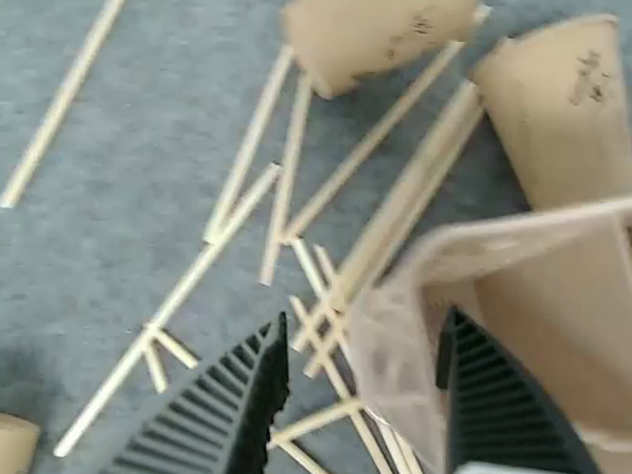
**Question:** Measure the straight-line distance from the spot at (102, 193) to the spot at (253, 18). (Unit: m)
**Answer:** I get 0.142m.

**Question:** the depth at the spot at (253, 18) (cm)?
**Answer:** About 34.1cm from the camera.

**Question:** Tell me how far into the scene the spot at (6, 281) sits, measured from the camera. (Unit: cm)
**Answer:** Around 31.7cm.

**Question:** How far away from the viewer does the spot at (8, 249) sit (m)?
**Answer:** It's 0.320m away.

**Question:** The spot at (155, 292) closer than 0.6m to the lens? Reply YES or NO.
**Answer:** YES.

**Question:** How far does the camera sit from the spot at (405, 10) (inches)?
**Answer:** Roughly 10.9in from the viewpoint.

